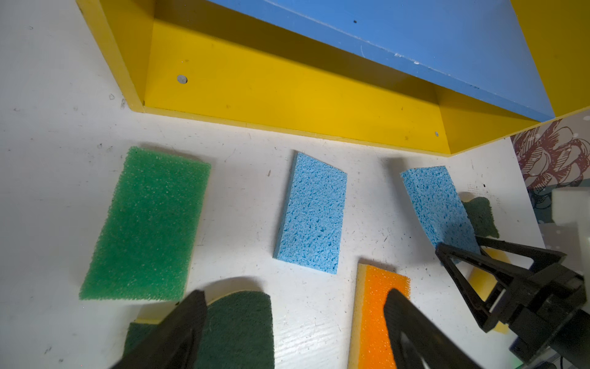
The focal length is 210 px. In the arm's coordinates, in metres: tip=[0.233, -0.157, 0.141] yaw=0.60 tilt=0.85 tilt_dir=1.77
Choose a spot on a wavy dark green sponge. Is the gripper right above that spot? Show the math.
Wavy dark green sponge: pixel (238, 326)
Where the gripper would land: (237, 272)
Offset right in the image ≈ 0.000 m
Offset up in the image ≈ -0.037 m
Image right, in the arm's axes = (cos(yaw), sin(yaw)) = (cos(0.60), sin(0.60)) = (0.825, 0.565)
Image up, in the arm's axes = (-sin(yaw), cos(yaw)) = (-0.565, 0.825)
Move = offset right × image right + offset up × image up = 0.000 × (0.825, 0.565) + (-0.037) × (-0.565, 0.825) = (0.021, -0.031) m
Target = tip + move = (0.233, -0.157) + (0.021, -0.031) = (0.254, -0.188) m
Distance to move = √(0.021² + (-0.031)²) = 0.037 m
Lined up (within 0.02 m)? 0.037 ≥ 0.02, so no
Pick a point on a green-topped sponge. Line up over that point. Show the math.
Green-topped sponge: pixel (145, 223)
Where the gripper would land: (237, 272)
Offset right in the image ≈ -0.081 m
Offset up in the image ≈ 0.041 m
Image right, in the arm's axes = (cos(yaw), sin(yaw)) = (cos(0.60), sin(0.60)) = (0.825, 0.565)
Image up, in the arm's axes = (-sin(yaw), cos(yaw)) = (-0.565, 0.825)
Move = offset right × image right + offset up × image up = -0.081 × (0.825, 0.565) + 0.041 × (-0.565, 0.825) = (-0.090, -0.012) m
Target = tip + move = (0.233, -0.157) + (-0.090, -0.012) = (0.143, -0.169) m
Distance to move = √((-0.090)² + (-0.012)²) = 0.091 m
Already lined up (within 0.02 m)? 0.091 ≥ 0.02, so no
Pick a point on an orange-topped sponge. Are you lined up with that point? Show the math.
Orange-topped sponge: pixel (374, 306)
Where the gripper would land: (237, 272)
Offset right in the image ≈ 0.154 m
Offset up in the image ≈ -0.039 m
Image right, in the arm's axes = (cos(yaw), sin(yaw)) = (cos(0.60), sin(0.60)) = (0.825, 0.565)
Image up, in the arm's axes = (-sin(yaw), cos(yaw)) = (-0.565, 0.825)
Move = offset right × image right + offset up × image up = 0.154 × (0.825, 0.565) + (-0.039) × (-0.565, 0.825) = (0.149, 0.055) m
Target = tip + move = (0.233, -0.157) + (0.149, 0.055) = (0.382, -0.102) m
Distance to move = √(0.149² + 0.055²) = 0.159 m
Lined up (within 0.02 m)? 0.159 ≥ 0.02, so no
